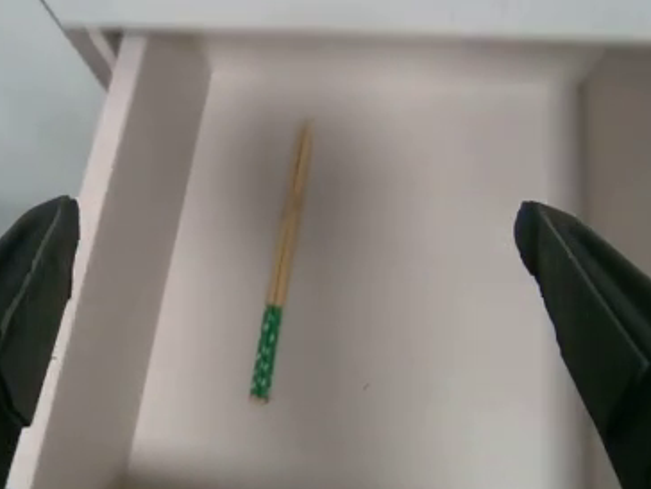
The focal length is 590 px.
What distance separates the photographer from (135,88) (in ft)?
1.289

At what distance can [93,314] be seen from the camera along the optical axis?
38.0 centimetres

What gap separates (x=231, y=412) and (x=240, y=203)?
0.558 feet

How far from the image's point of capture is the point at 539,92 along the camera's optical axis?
48.3cm

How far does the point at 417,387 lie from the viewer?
17.21 inches

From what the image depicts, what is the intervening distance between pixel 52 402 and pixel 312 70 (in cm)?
33.4

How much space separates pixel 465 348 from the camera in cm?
44.2

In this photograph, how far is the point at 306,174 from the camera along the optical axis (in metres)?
0.492

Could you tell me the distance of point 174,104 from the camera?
1.482 ft

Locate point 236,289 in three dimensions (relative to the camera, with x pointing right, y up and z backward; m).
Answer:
(-0.073, -0.036, -0.472)

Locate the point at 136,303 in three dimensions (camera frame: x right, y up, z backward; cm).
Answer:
(-14.4, -4.5, -43.1)

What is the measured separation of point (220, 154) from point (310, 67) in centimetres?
10.8

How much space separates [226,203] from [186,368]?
5.50 inches

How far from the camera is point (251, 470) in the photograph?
1.406 feet

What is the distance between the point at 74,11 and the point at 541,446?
0.399 meters

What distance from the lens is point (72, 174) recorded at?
50.7cm

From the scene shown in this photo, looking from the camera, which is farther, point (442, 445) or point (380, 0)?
point (442, 445)

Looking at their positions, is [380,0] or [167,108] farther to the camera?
[167,108]

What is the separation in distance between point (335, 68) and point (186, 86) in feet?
0.419

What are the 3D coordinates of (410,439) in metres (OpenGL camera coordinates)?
(0.058, -0.138, -0.426)

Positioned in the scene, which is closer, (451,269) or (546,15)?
(546,15)
